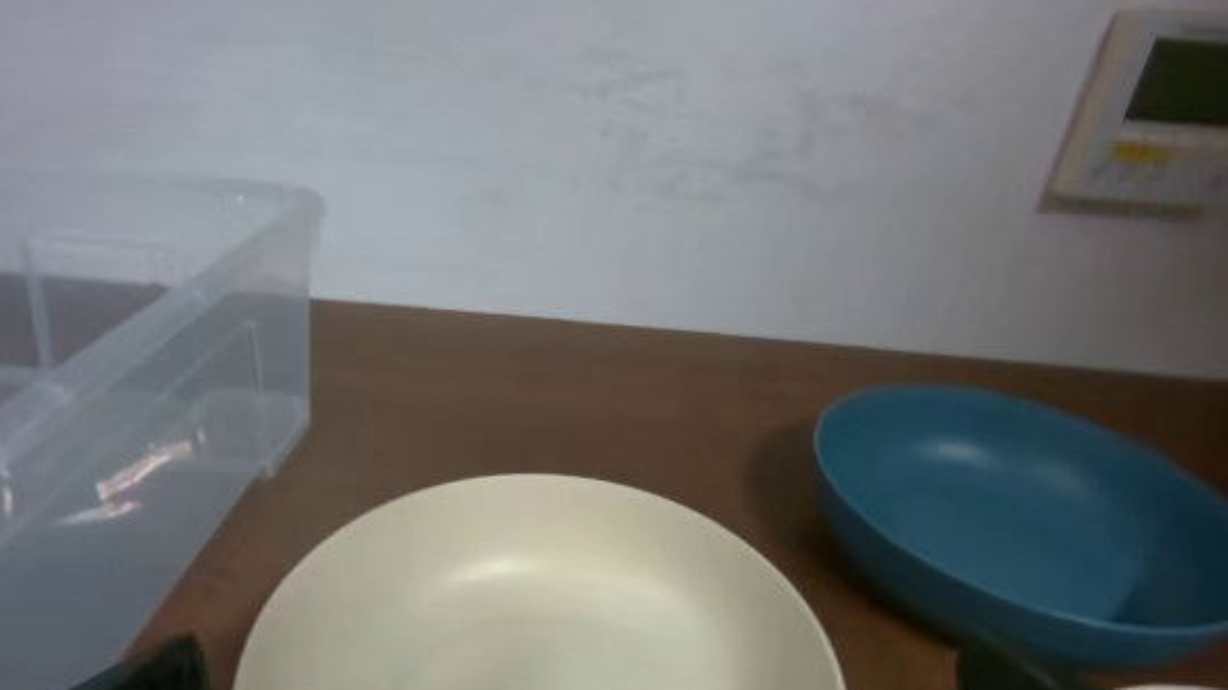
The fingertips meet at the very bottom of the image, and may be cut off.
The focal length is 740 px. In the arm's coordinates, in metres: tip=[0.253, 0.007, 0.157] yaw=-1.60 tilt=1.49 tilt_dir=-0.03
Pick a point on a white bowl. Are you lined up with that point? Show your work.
White bowl: at (536, 652)
Going straight down, the gripper lands: below the picture
Error right in the picture ≈ -0.003 m
Error up in the picture ≈ 0.155 m
Picture right, in the arm's axes = (cos(yaw), sin(yaw)) = (cos(-1.60), sin(-1.60)) = (-0.029, -1.000)
Picture up, in the arm's axes = (-sin(yaw), cos(yaw)) = (1.000, -0.029)
Move = error right * picture right + error up * picture up = -0.003 * (-0.029, -1.000) + 0.155 * (1.000, -0.029) = (0.155, -0.001) m
New position = tip + move = (0.253, 0.007) + (0.155, -0.001) = (0.408, 0.006) m
Distance to move = sqrt(0.155^2 + (-0.001)^2) = 0.155 m
Lined up (within 0.02 m)? 0.155 >= 0.02, so no
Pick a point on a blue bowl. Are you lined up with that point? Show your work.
Blue bowl: at (1021, 522)
Going straight down, the gripper lands: below the picture
Error right in the picture ≈ 0.267 m
Error up in the picture ≈ 0.268 m
Picture right, in the arm's axes = (cos(yaw), sin(yaw)) = (cos(-1.60), sin(-1.60)) = (-0.029, -1.000)
Picture up, in the arm's axes = (-sin(yaw), cos(yaw)) = (1.000, -0.029)
Move = error right * picture right + error up * picture up = 0.267 * (-0.029, -1.000) + 0.268 * (1.000, -0.029) = (0.260, -0.275) m
New position = tip + move = (0.253, 0.007) + (0.260, -0.275) = (0.513, -0.268) m
Distance to move = sqrt(0.260^2 + (-0.275)^2) = 0.378 m
Lined up (within 0.02 m)? 0.378 >= 0.02, so no
